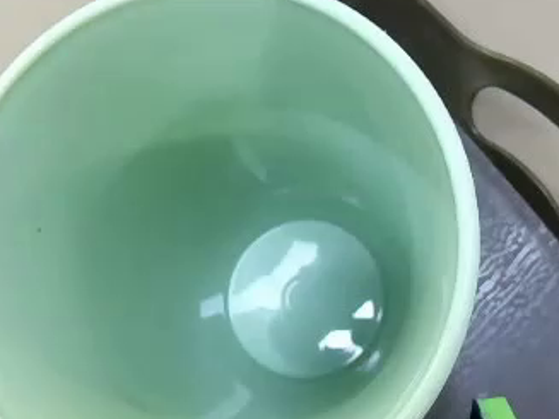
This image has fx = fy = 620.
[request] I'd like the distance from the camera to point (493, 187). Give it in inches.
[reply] Roughly 9.4 inches.
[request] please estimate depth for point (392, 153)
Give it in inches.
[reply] Roughly 4.2 inches.
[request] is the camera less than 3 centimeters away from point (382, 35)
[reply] No.
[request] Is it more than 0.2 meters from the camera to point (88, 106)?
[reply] No.
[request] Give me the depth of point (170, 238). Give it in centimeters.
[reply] Roughly 15.8 centimeters.
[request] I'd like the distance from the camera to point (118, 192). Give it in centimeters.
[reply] Roughly 12.9 centimeters.
